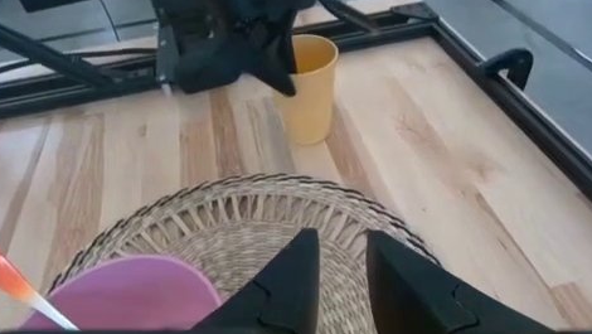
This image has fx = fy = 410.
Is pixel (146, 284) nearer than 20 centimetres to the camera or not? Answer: No
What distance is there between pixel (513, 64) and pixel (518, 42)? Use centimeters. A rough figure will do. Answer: 203
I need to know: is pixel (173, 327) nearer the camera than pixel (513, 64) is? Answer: Yes
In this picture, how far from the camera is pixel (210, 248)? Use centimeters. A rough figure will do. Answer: 39
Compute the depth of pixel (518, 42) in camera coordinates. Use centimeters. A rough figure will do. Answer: 224
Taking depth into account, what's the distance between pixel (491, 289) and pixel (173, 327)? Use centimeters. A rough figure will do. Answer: 26
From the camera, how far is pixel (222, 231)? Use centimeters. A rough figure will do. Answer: 41
